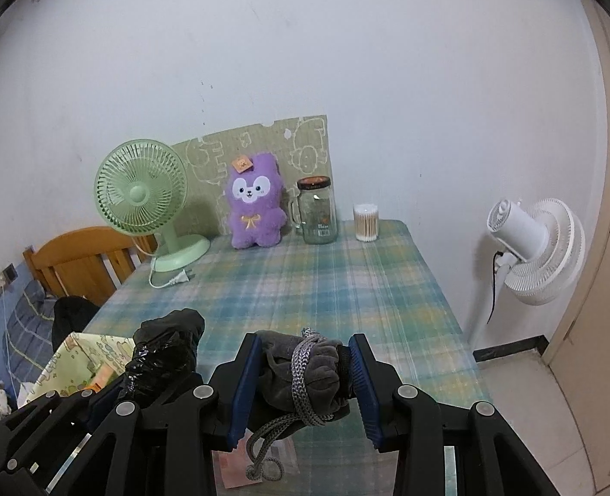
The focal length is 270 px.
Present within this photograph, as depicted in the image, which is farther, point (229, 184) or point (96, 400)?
point (229, 184)

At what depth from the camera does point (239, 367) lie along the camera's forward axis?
89 millimetres

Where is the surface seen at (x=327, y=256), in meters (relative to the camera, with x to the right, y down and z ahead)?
(0.046, 0.017, 0.550)

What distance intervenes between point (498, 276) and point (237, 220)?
68.0 centimetres

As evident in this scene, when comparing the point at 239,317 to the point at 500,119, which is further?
the point at 500,119

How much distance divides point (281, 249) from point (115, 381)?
51.6cm

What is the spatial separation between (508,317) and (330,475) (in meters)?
1.055

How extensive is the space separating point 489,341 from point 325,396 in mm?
1184

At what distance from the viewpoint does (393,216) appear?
0.686m

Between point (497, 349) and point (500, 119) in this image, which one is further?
point (497, 349)

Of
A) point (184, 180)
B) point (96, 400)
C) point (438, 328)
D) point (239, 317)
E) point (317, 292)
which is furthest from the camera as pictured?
point (184, 180)

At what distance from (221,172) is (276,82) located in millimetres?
273

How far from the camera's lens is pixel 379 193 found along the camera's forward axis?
66.1 cm

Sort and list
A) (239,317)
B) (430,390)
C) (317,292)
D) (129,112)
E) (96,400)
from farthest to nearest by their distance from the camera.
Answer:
(129,112)
(317,292)
(239,317)
(430,390)
(96,400)

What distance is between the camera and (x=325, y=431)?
8.88 inches

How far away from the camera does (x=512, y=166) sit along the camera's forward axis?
1.888 ft

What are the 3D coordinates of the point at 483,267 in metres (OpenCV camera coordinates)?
(0.589, 0.051, 0.731)

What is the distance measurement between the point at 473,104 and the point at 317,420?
763mm

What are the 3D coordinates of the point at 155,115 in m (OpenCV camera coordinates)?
(-0.404, -0.376, 0.581)

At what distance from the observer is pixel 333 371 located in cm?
10.0

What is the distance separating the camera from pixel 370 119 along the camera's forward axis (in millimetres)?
578

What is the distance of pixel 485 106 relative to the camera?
0.516m

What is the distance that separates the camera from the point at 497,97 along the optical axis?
1.628 ft
